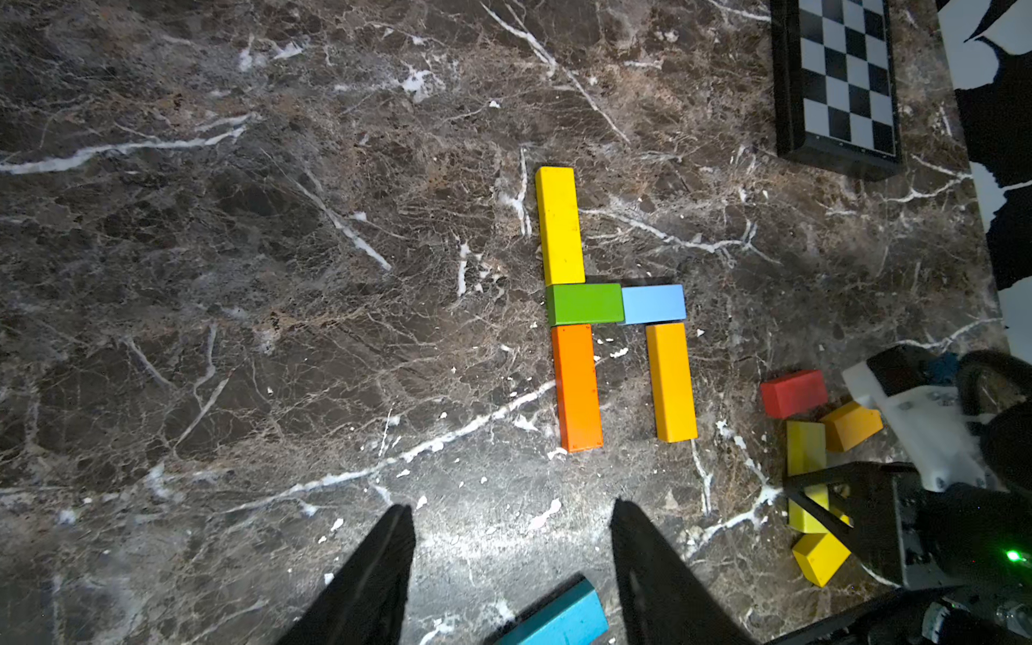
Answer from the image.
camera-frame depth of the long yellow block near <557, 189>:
29.3 cm
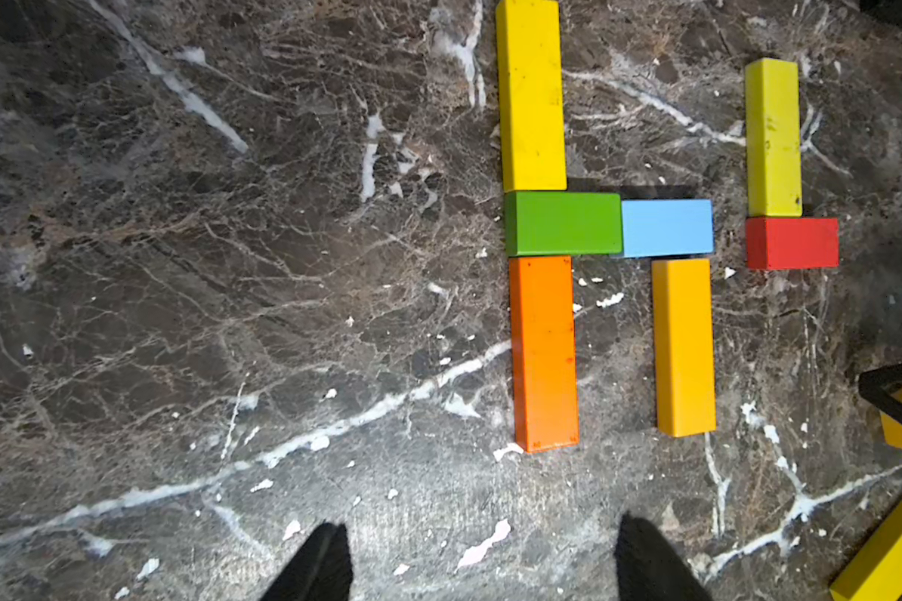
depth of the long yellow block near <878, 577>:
32.5 cm
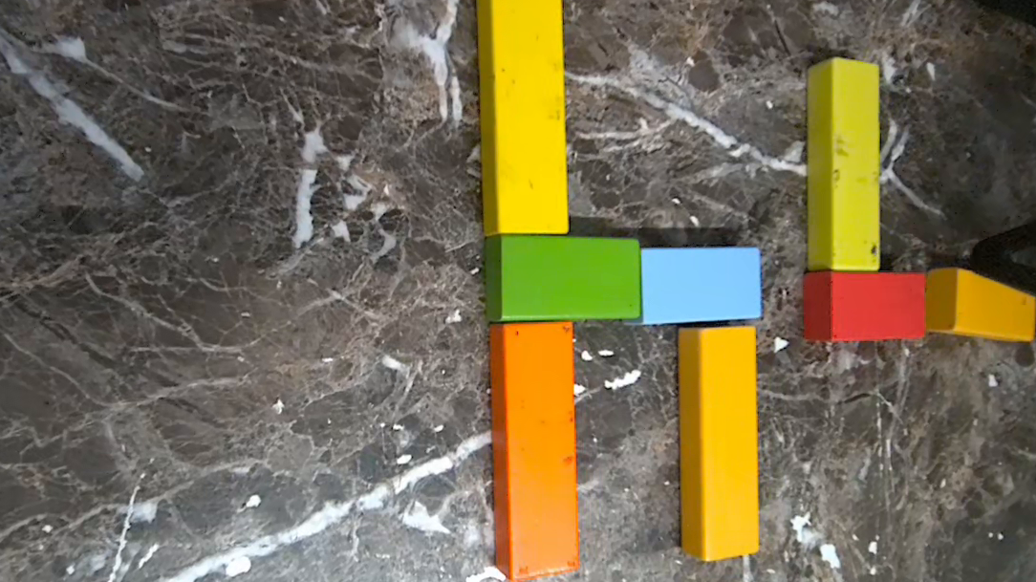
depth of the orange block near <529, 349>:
23.8 cm
